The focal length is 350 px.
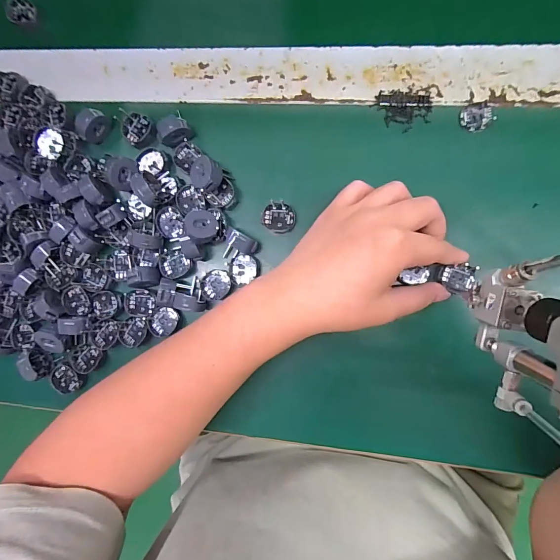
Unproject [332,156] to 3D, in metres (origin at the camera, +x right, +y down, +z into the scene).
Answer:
(0.046, -0.108, 0.305)

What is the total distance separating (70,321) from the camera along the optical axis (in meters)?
0.315

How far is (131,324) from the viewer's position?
0.316 m

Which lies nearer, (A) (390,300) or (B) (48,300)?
(A) (390,300)

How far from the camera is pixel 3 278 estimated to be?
12.76 inches

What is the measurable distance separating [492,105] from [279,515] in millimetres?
368

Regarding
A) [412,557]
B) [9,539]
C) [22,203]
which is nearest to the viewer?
[9,539]

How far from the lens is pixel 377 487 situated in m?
0.326

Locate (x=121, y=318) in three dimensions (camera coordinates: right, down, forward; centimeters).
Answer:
(-14.5, 3.5, 31.8)

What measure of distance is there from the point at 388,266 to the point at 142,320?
0.219m

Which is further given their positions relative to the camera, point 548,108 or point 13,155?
point 13,155

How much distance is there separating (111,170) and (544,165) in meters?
0.357

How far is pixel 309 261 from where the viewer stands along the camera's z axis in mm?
251

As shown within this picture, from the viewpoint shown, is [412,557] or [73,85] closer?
[412,557]

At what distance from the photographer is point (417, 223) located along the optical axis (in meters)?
0.246

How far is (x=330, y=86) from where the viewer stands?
11.79 inches

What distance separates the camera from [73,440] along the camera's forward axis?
0.260m

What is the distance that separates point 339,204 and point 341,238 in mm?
41

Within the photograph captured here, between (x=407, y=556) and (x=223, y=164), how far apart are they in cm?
35.6

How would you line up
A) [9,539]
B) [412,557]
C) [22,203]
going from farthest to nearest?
[22,203] → [412,557] → [9,539]

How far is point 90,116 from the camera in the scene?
0.996 ft

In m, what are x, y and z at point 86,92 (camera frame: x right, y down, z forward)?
(-0.183, -0.177, 0.328)

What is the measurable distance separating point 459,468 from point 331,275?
0.312 metres
